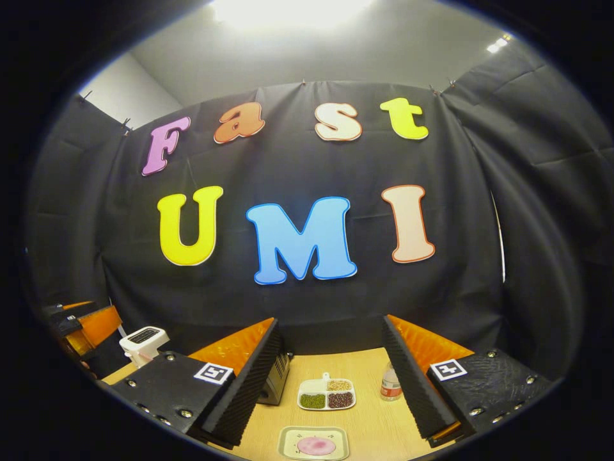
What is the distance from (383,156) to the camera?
720 millimetres

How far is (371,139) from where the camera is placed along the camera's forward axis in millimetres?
734

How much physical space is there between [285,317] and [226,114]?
40.39 inches

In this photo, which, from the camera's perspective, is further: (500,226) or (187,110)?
(187,110)

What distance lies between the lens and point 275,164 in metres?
0.726

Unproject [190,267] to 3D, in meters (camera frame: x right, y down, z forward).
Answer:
(-0.450, 0.154, 0.684)

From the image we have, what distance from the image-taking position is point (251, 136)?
747 mm

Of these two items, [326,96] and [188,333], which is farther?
[326,96]

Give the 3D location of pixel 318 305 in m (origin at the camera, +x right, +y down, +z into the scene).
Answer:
(0.037, 0.294, 0.668)

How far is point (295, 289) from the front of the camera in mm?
679

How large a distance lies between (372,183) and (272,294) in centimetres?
57.5

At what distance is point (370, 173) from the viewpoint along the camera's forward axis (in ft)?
2.331

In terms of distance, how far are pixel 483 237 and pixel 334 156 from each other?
2.403ft

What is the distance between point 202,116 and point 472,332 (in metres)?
1.722

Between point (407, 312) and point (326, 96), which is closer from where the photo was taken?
point (407, 312)

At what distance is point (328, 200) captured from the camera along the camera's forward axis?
697mm

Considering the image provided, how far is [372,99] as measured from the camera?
78.6 cm

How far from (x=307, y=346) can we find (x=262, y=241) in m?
0.476

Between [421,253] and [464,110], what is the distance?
0.899 metres

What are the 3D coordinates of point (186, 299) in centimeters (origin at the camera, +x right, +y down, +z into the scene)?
(-48.6, 30.1, 67.2)

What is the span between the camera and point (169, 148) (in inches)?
28.98
